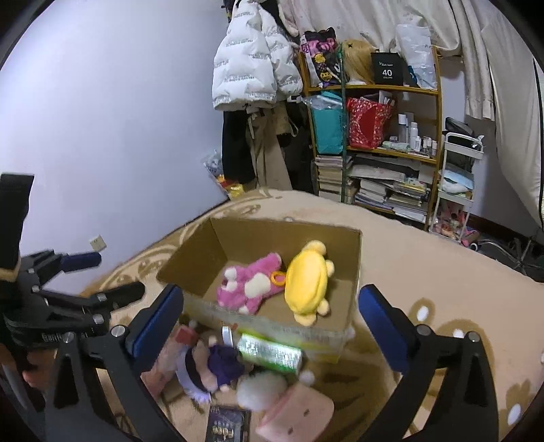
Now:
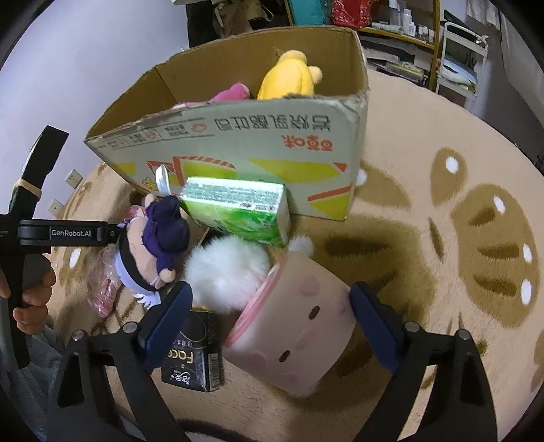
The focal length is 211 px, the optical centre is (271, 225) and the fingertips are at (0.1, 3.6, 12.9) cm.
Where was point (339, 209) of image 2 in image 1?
[332, 360]
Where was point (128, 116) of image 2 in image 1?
[187, 262]
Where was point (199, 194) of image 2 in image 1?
[250, 348]
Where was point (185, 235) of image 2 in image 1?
[241, 370]
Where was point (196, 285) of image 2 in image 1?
[243, 396]
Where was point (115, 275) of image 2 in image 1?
[170, 373]
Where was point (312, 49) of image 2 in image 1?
[331, 241]
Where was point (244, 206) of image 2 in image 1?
[278, 361]
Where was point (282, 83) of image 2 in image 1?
[307, 279]
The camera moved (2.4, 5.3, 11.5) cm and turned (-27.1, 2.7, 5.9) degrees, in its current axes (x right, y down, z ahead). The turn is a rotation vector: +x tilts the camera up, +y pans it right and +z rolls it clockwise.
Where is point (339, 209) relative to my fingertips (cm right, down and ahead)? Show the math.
In image 1: (332, 360)
Lens distortion: too large to triangulate
Estimated depth: about 14.7 cm
Right of the camera: about 4.9 cm
Down from the camera: about -1.1 cm
Offset = (right, down, depth) - fingertips = (4.9, -1.1, 14.7) - (0.1, 3.6, 12.9) = (4.8, -4.7, 1.8) cm
Would the fingertips close on that exact spot? no
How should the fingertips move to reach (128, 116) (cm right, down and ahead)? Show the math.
In image 1: (187, 262)
Lens distortion: too large to triangulate
Estimated depth: about 18.1 cm
Right of the camera: about -16.9 cm
Down from the camera: about -13.0 cm
Offset = (right, down, depth) - fingertips = (-16.9, -13.0, 18.1) - (0.1, 3.6, 12.9) = (-17.0, -16.6, 5.2) cm
Would the fingertips close on that exact spot? no
